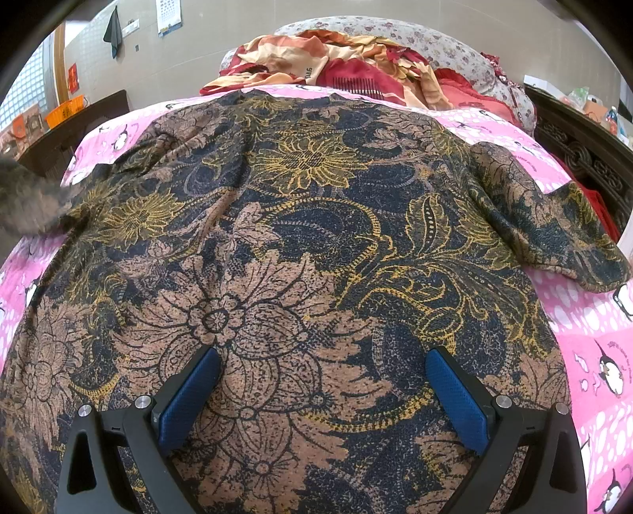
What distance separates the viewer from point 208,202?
16.8 centimetres

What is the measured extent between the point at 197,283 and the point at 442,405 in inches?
5.58

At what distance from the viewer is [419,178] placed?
0.178m

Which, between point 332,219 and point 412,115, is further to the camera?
point 412,115

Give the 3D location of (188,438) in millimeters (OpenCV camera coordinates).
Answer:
(-58, 72, 80)

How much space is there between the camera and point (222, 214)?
163 millimetres

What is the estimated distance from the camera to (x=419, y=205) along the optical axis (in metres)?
0.162

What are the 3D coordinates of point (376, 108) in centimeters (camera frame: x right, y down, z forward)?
(7.1, -20.5, 23.8)

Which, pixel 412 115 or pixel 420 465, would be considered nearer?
pixel 420 465

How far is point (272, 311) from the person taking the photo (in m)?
0.120

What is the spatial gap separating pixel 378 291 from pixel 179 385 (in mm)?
103

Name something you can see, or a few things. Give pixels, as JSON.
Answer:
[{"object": "floral pillow", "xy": [435, 40]}, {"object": "pink penguin-print bed sheet", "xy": [594, 324]}]

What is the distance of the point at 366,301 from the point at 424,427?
68 millimetres

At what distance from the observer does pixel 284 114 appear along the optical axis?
22.0 centimetres

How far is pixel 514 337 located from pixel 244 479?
5.84 inches

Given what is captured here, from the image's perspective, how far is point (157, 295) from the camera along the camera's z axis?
122 millimetres

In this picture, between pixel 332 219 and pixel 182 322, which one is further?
pixel 332 219

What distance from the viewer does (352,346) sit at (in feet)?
0.359
